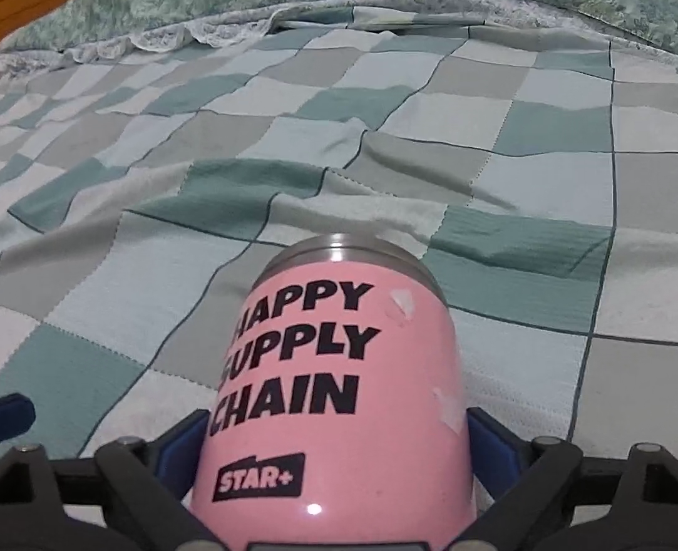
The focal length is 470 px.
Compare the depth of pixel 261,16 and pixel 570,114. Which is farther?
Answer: Pixel 261,16
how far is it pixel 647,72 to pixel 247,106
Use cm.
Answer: About 46.2cm
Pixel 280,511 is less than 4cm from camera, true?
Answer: No
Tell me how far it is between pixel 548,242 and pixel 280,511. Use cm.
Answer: About 20.5cm
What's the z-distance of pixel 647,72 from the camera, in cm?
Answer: About 42.7cm
